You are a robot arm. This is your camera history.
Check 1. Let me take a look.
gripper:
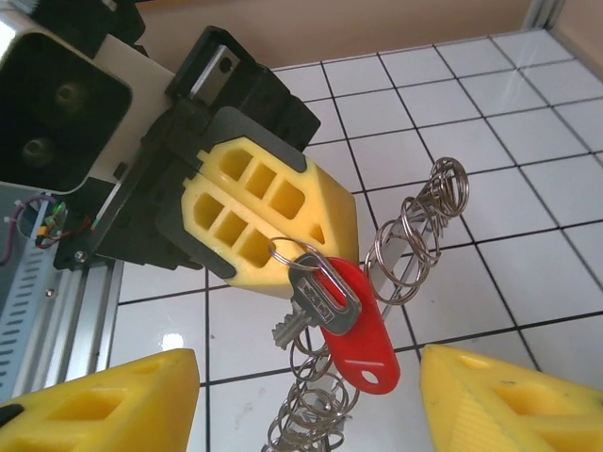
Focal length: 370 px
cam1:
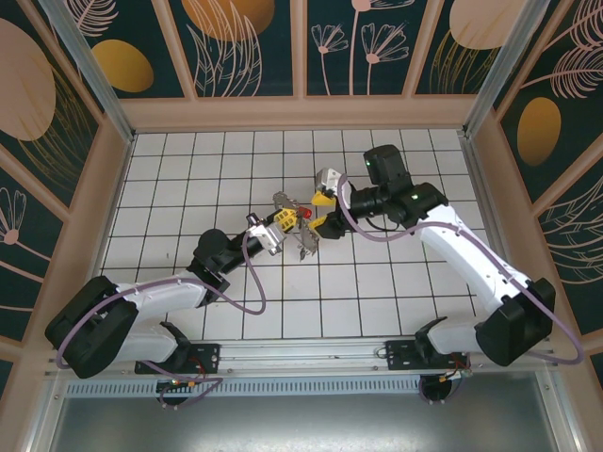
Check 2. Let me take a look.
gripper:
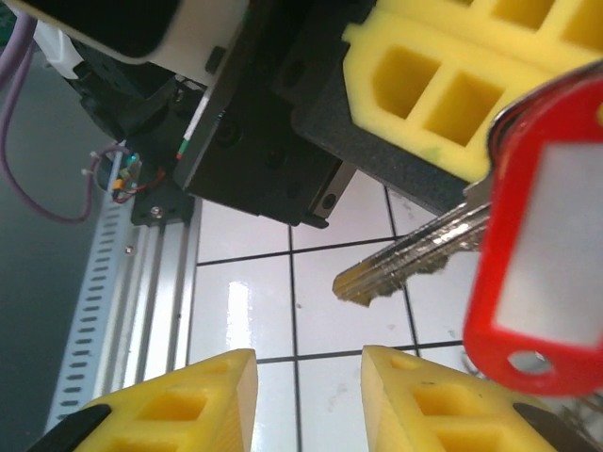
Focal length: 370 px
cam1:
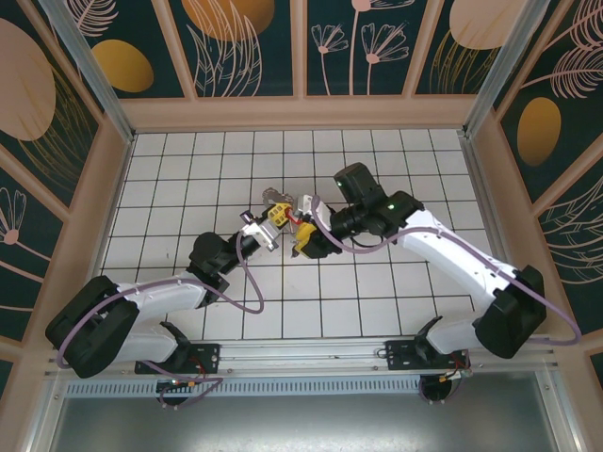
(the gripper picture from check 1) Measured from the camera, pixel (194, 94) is 149 mm away.
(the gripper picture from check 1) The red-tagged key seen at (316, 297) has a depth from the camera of 109 mm.
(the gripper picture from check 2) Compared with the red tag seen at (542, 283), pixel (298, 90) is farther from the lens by 23 mm.
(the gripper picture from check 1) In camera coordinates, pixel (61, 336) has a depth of 386 mm.
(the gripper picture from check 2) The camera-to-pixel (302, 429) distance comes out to 288 mm.
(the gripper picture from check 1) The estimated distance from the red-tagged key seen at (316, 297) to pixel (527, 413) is 57 mm.
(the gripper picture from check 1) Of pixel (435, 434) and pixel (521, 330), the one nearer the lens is pixel (435, 434).
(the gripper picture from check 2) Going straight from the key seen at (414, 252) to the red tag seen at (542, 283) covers 19 mm.
